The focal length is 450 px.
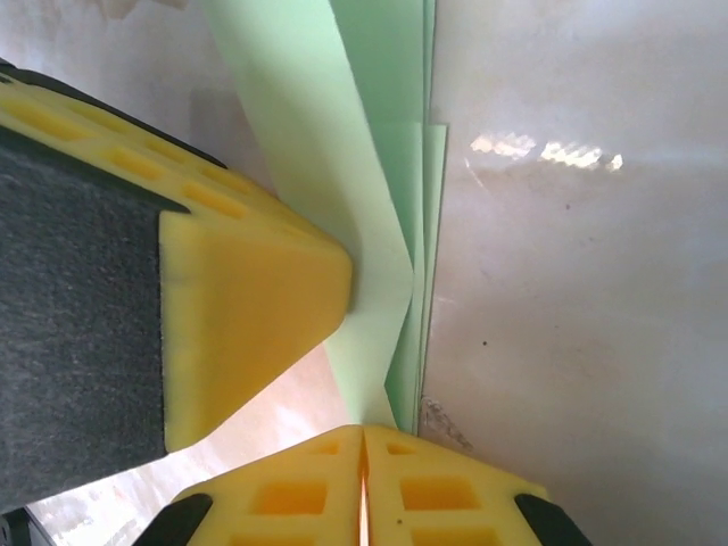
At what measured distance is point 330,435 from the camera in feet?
0.275

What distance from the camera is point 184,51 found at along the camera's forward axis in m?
0.102

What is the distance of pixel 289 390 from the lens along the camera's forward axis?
104mm

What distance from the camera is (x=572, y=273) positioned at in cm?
6.4

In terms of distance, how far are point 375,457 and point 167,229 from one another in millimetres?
50

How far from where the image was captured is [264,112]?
0.086 metres

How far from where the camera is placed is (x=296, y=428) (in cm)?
10.6

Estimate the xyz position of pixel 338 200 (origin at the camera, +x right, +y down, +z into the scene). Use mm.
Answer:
(-5, -14, 83)

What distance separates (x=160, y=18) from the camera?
104 millimetres

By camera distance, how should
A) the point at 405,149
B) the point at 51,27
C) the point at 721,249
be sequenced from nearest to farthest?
the point at 721,249 → the point at 405,149 → the point at 51,27

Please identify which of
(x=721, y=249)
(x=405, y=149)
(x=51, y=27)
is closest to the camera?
(x=721, y=249)

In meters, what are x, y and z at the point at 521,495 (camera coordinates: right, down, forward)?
(0.022, 0.031, 0.063)

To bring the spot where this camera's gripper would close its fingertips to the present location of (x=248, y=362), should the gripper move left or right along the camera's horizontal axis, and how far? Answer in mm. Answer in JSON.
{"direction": "left", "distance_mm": 17}

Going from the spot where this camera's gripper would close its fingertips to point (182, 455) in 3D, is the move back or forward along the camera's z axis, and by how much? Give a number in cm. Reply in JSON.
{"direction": "forward", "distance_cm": 4.8}

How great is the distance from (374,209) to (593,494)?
57 millimetres

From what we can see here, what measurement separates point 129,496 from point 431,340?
15.9 centimetres

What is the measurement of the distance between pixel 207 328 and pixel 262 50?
0.053m

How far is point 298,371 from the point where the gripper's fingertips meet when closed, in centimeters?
2.3

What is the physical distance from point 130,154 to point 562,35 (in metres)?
0.061

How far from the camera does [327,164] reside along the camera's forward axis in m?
0.082

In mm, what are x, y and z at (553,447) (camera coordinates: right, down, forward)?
(30, 27, 70)

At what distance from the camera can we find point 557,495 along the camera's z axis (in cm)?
7.1

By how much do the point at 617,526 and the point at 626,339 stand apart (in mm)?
30

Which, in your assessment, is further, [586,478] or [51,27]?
[51,27]

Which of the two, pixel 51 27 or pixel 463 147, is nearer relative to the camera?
pixel 463 147

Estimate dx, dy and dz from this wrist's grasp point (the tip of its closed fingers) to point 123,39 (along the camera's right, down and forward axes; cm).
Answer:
(-6.3, -9.7, 2.1)

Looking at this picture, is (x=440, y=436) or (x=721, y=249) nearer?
(x=721, y=249)
